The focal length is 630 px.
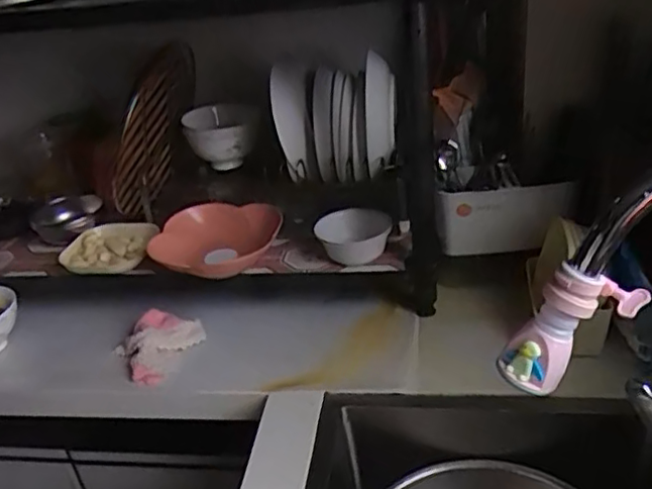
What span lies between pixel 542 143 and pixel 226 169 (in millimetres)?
550

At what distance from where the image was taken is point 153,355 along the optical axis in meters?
0.872

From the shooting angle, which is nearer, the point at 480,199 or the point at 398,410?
the point at 398,410

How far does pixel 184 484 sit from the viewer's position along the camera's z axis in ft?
3.218

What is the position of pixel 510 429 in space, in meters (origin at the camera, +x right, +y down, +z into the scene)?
(0.224, 0.225, 0.770)

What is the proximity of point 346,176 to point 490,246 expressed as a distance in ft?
0.797

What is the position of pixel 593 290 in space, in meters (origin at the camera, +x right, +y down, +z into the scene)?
(0.193, 0.033, 0.458)

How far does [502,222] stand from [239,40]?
513 mm

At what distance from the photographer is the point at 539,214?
0.865 metres

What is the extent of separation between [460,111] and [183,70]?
501mm

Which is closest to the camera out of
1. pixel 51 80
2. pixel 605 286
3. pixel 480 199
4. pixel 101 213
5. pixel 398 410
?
pixel 605 286

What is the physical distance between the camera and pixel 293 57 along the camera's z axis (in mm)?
1014

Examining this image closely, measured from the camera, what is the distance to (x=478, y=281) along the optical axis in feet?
3.134

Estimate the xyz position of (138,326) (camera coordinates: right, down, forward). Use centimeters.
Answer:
(-27.2, 11.9, 92.2)

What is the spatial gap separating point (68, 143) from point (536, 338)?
38.80 inches

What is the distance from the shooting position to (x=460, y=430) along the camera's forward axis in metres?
0.787

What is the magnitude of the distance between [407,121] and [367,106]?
0.223 ft

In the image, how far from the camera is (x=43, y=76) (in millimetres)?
1193

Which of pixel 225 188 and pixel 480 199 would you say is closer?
pixel 480 199

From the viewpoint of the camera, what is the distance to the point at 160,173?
1105 millimetres

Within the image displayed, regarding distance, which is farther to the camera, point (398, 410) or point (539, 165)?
point (539, 165)

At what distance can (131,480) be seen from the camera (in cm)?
99.9

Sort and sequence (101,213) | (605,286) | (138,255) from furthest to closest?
(101,213) → (138,255) → (605,286)
